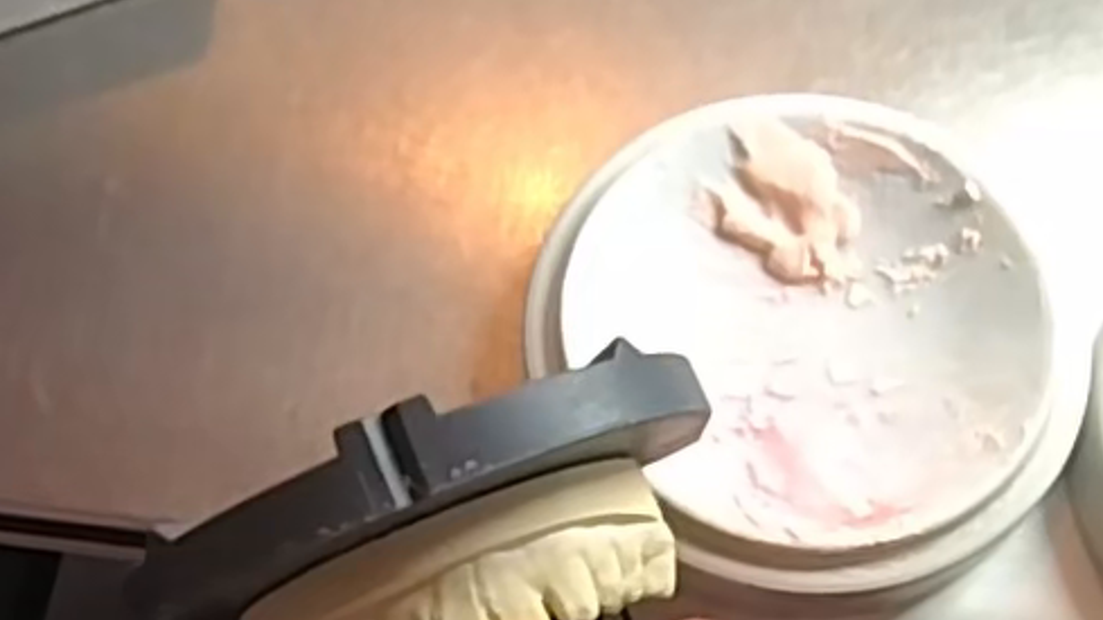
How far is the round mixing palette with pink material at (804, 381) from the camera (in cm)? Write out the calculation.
Edges: (523, 350), (1085, 353)
True size ≈ 9.7 cm
Apparent size = √((1085 − 523)² + (353 − 350)²) = 562 px
Focal length ≈ 1310 px
Distance from the camera = focal length × true size / apparent size = 1310 × 9.7 / 562 = 22.6 cm
